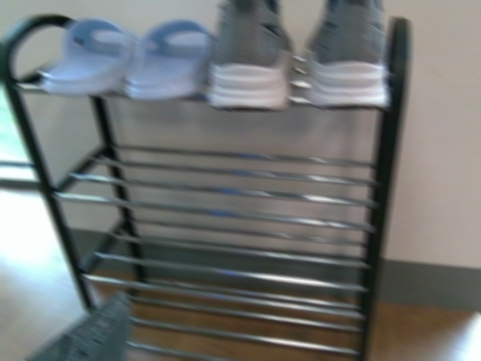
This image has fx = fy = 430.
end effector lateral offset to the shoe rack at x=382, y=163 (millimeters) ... right by 116
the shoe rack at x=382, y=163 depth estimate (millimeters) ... 498
